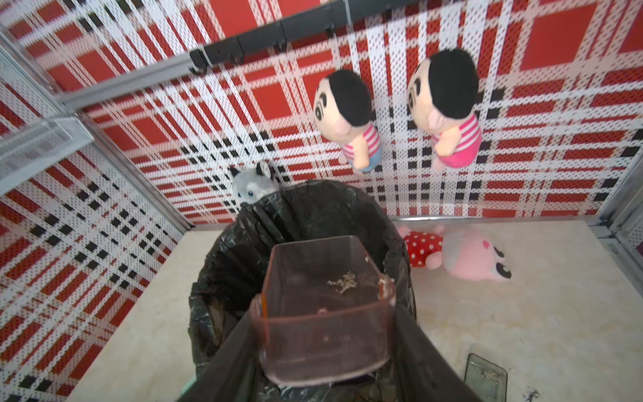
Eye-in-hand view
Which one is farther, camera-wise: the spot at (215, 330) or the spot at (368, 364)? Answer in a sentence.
Of the two, the spot at (215, 330) and the spot at (368, 364), the farther is the spot at (215, 330).

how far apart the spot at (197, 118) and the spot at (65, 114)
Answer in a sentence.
Taking depth into account, the spot at (197, 118) and the spot at (65, 114) are 330 mm apart.

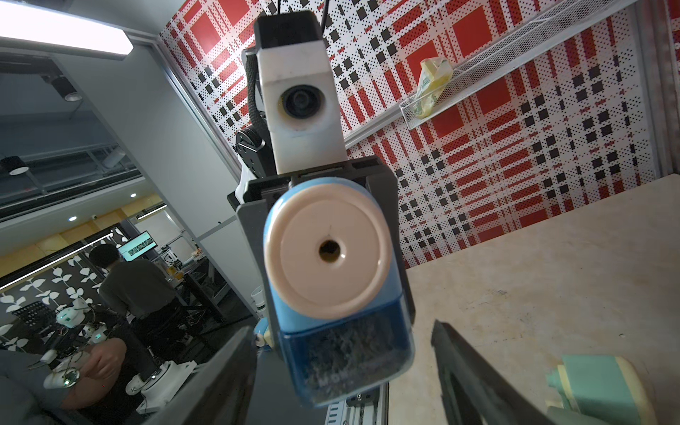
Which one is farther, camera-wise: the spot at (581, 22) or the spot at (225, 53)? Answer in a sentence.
Of the two, the spot at (581, 22) and the spot at (225, 53), the farther is the spot at (225, 53).

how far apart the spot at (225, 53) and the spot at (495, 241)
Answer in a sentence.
Taking depth into account, the spot at (225, 53) and the spot at (495, 241) are 904 mm apart.

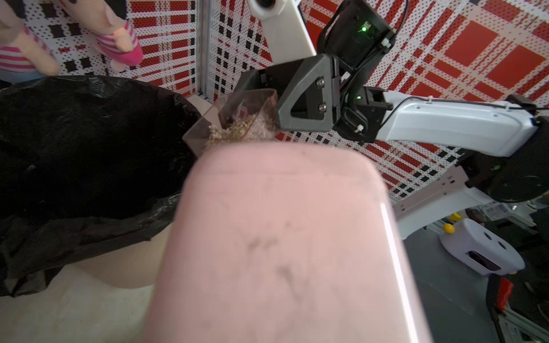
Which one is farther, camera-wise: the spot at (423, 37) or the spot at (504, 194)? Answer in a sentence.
Of the two, the spot at (423, 37) and the spot at (504, 194), the farther is the spot at (423, 37).

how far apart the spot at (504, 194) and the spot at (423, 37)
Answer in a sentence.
Taking depth into account, the spot at (504, 194) and the spot at (423, 37) are 394 mm apart.

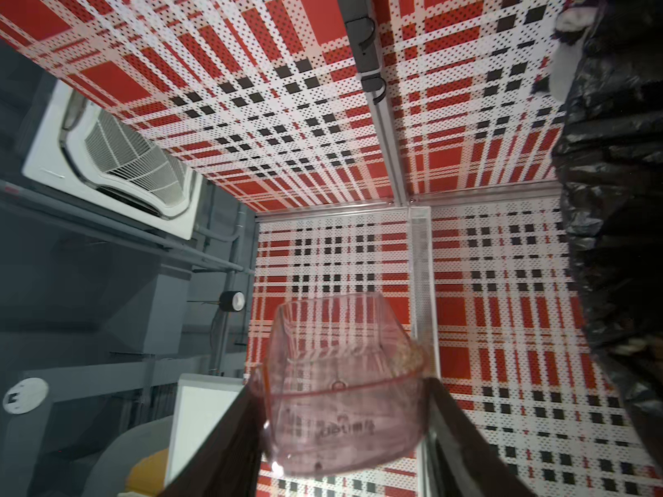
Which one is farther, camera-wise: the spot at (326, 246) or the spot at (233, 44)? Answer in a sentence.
Of the two, the spot at (326, 246) and the spot at (233, 44), the farther is the spot at (326, 246).

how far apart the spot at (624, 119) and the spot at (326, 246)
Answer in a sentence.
Taking depth into account, the spot at (624, 119) and the spot at (326, 246) are 760 mm apart.

